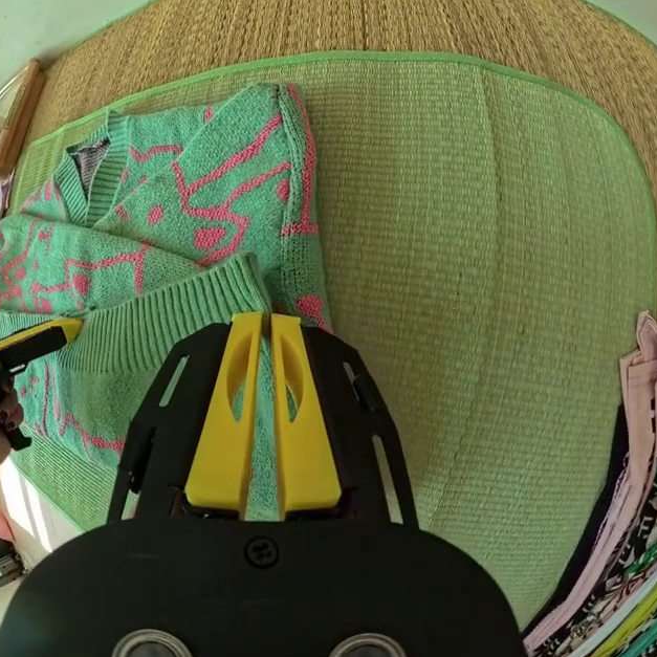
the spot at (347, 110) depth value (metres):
0.269
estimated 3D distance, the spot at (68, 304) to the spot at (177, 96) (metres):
0.341
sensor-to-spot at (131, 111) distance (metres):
0.311
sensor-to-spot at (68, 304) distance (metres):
0.303
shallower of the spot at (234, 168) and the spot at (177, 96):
spot at (234, 168)
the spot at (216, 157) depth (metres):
0.264
